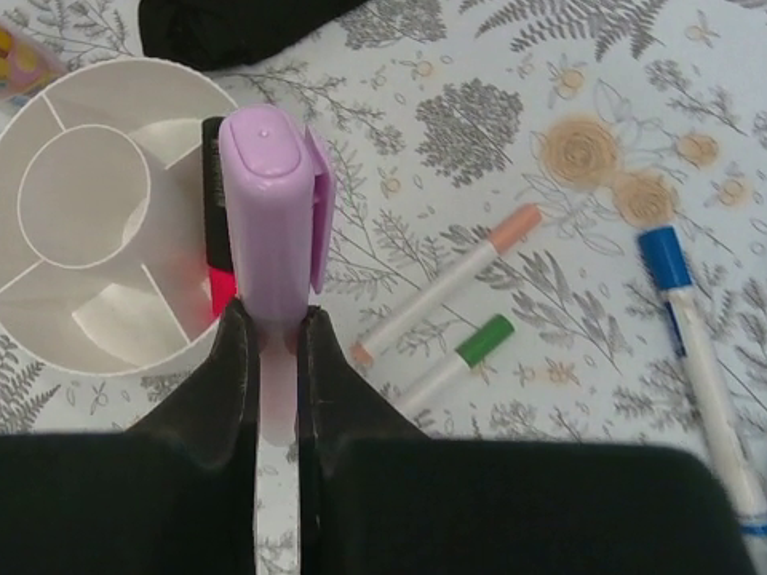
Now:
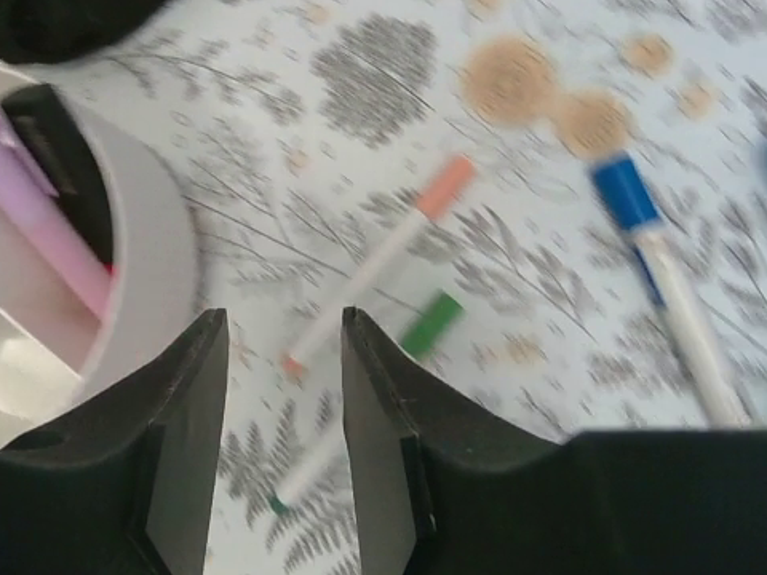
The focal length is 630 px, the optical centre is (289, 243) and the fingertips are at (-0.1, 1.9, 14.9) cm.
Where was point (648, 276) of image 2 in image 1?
[675, 329]
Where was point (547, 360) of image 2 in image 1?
[579, 385]
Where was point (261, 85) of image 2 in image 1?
[369, 119]
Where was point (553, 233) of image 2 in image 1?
[599, 282]
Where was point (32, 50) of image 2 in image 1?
[184, 57]
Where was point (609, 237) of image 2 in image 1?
[646, 291]
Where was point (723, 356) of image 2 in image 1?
[729, 405]
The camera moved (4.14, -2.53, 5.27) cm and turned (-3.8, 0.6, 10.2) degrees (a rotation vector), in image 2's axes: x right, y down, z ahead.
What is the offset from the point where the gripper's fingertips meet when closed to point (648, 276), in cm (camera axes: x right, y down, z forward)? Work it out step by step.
Same point in image 1: (675, 329)
Lens distortion: small
With the camera's turn undone = (675, 329) rotated by (3.8, -0.6, -10.2) degrees = (670, 218)
Disparity in y = 218 - 276 = -58 px
Pixels from centre = 218 - 243 = -25 px
Depth = (focal length * move down - pixels from centre * move ahead) / disparity = (630 * (-2.53) - (-25) * 5.27) / (-58) = (-1593.9 - (-131.75)) / (-58) = -1462.15 / (-58) = 25.2 cm
Right of the camera = (x - centre x) * depth / focal length = (648 - 289) * 25.2 / 630 = 14.4 cm
Down from the camera = (y - centre y) * depth / focal length = (276 - 243) * 25.2 / 630 = 1.3 cm
From the fingertips = (right, down, depth) - fingertips = (14.4, 1.3, 25.2) - (-0.1, 1.9, 14.9) = (14.5, -0.6, 10.3) cm
Would closing now pinch that exact spot? no
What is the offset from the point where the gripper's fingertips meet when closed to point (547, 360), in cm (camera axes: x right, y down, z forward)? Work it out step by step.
Same point in image 1: (579, 385)
Lens distortion: small
With the camera's turn undone = (579, 385) rotated by (3.8, -0.6, -10.2) degrees = (585, 289)
Disparity in y = 289 - 360 = -71 px
Pixels from centre = 289 - 243 = 46 px
Depth = (focal length * move down - pixels from centre * move ahead) / disparity = (630 * (-2.53) - 46 * 5.27) / (-71) = (-1593.9 - 242.42) / (-71) = -1836.32 / (-71) = 25.9 cm
Right of the camera = (x - centre x) * depth / focal length = (547 - 289) * 25.9 / 630 = 10.6 cm
Down from the camera = (y - centre y) * depth / focal length = (360 - 243) * 25.9 / 630 = 4.8 cm
From the fingertips = (right, down, depth) - fingertips = (10.6, 4.8, 25.9) - (-0.1, 1.9, 14.9) = (10.7, 2.9, 11.0) cm
Would closing now pinch that exact spot? no
